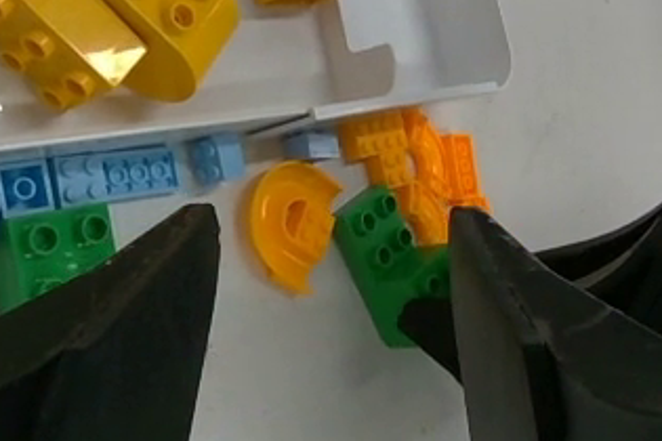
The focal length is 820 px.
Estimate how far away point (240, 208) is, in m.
0.311
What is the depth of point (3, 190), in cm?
23.8
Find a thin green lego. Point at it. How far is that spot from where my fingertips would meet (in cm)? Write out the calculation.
Where the fingertips would meet: at (344, 223), depth ≈ 14.9 cm
Thin green lego: at (394, 269), depth ≈ 34.4 cm
Forward = object depth - fingertip depth = 34.4 - 14.9 = 19.5 cm
Right of the fingertips ≈ 1.3 cm
Down from the fingertips ≈ 4.1 cm
Total distance = √(forward² + right² + down²) = √(19.5² + 1.3² + 4.1²) = 20.0 cm
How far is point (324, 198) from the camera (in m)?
0.332
